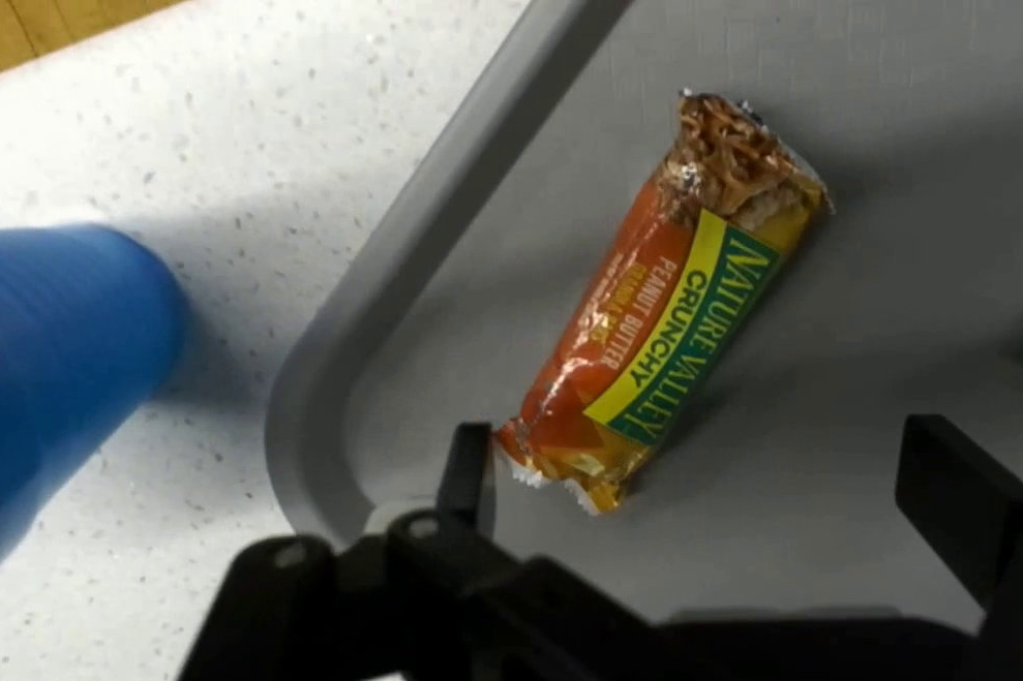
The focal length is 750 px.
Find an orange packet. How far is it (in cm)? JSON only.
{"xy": [665, 305], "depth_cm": 20.7}
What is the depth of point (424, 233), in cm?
21.5
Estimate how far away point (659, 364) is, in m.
0.21
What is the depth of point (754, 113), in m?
0.21
